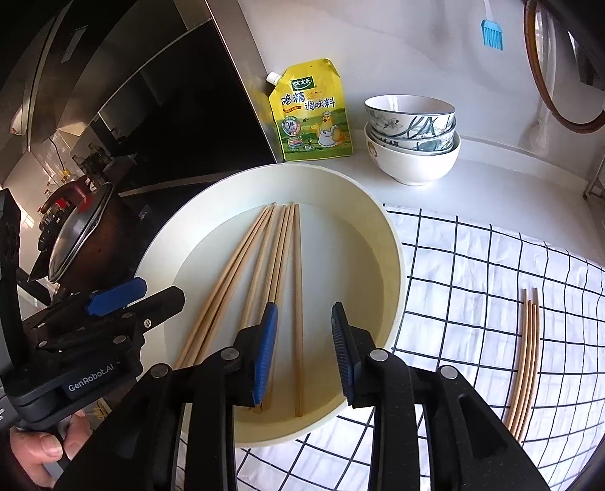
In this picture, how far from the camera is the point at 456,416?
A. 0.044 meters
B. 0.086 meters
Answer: A. 0.044 meters
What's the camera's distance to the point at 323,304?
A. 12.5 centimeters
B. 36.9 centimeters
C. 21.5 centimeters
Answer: C. 21.5 centimeters
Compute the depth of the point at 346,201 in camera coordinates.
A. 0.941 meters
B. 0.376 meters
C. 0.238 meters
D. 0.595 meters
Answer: C. 0.238 meters
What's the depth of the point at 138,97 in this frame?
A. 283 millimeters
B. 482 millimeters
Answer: A. 283 millimeters
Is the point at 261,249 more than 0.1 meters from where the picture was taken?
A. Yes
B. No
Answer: A. Yes
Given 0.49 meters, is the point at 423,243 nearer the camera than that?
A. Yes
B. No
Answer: A. Yes
